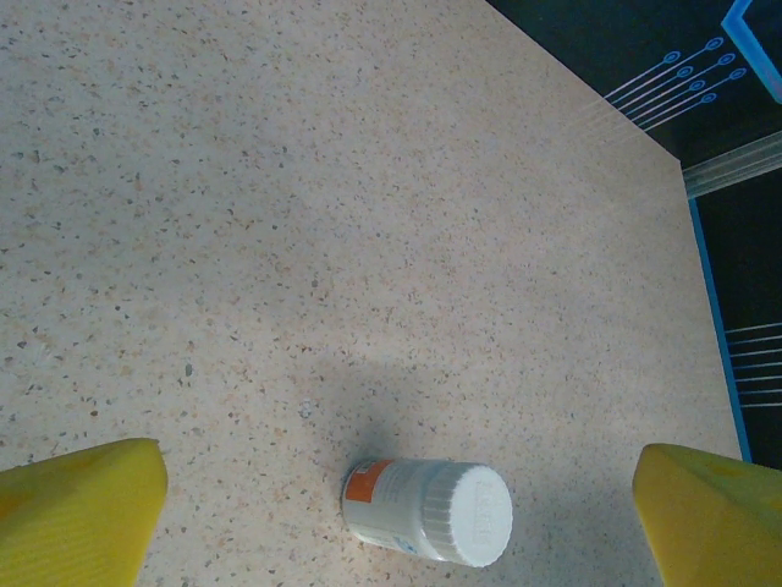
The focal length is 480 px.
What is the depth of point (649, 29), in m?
0.53
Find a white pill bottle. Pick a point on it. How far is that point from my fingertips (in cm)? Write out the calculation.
Where the fingertips would meet: at (397, 467), depth: about 9.3 cm
White pill bottle: at (438, 510), depth: about 19.9 cm
Ahead = object depth - fingertip depth = 19.9 - 9.3 = 10.6 cm
Right of the fingertips: about 1.9 cm
Down from the fingertips: about 5.7 cm
Distance = sqrt(ahead^2 + right^2 + down^2) = sqrt(10.6^2 + 1.9^2 + 5.7^2) = 12.2 cm
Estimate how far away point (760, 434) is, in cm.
66.5
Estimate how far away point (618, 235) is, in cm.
55.2
